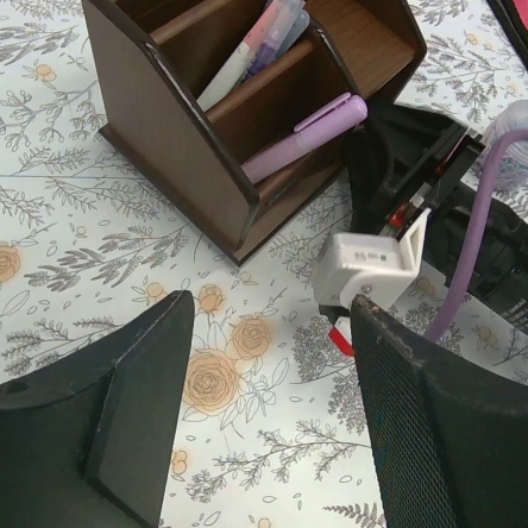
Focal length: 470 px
Check whether the end effector's approach axis comes within 2 cm of the fat pink marker seen at <344, 112>. Return a boolean.
False
how far left-right is the organiser seen at <167, 27> relative to the hand
Measure in centimeters.
Left 5.5 cm.
Along the direction of approach, how far does the fat pink marker seen at <344, 112> lie ahead of the tips in centimeters?
16.0 cm.
how much further does the gripper need to advance to be level with the organiser seen at <167, 27>
Measure in centimeters.
16.2 cm.
